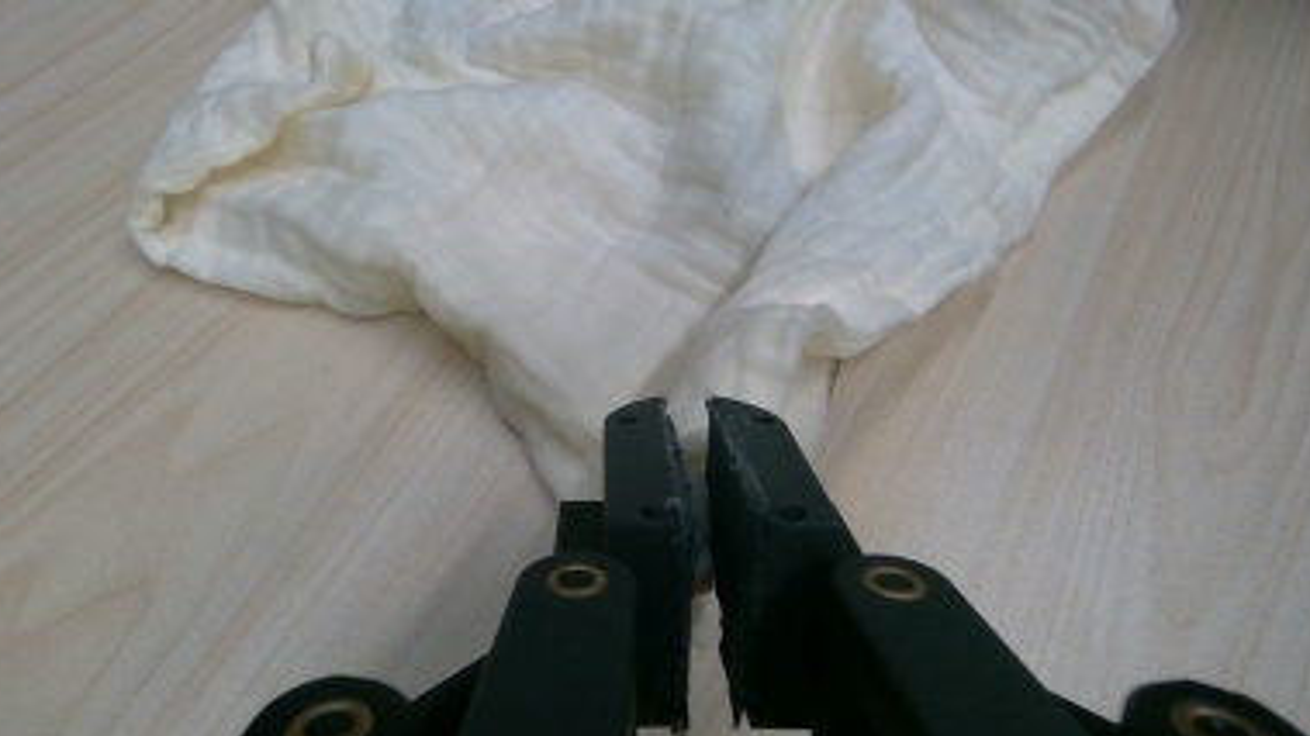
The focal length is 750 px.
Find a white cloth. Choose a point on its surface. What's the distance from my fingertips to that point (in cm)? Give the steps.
Where the fingertips would meet: at (686, 464), depth ~ 11.4 cm
White cloth: at (665, 188), depth ~ 18.4 cm
Forward = object depth - fingertip depth = 18.4 - 11.4 = 7.0 cm
Right of the fingertips ~ 0.1 cm
Down from the fingertips ~ -6.3 cm
Straight-line distance = sqrt(forward**2 + right**2 + down**2) = sqrt(7.0**2 + 0.1**2 + (-6.3)**2) = 9.4 cm
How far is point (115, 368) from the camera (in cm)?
16.0
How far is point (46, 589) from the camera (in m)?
0.139
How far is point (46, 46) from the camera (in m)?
0.204
